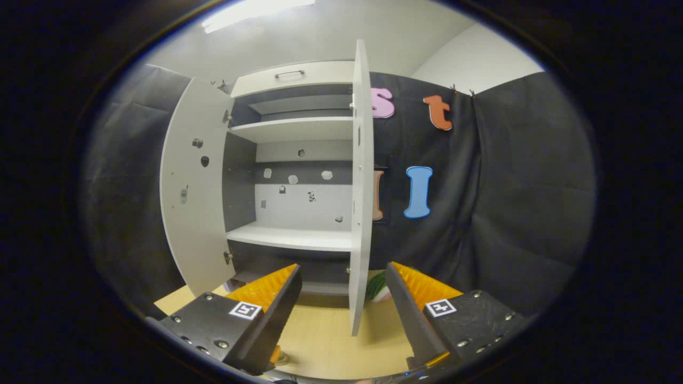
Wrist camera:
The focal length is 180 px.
Could you check which is nearer to the camera, the surface at (298, 79) or the surface at (274, 113)?
=> the surface at (298, 79)
Quick sanity check: the surface at (347, 169) more than 300 mm out from the camera? (yes/no)
=> yes
Tell me the distance from the viewpoint to the surface at (308, 167).
=> 775 mm
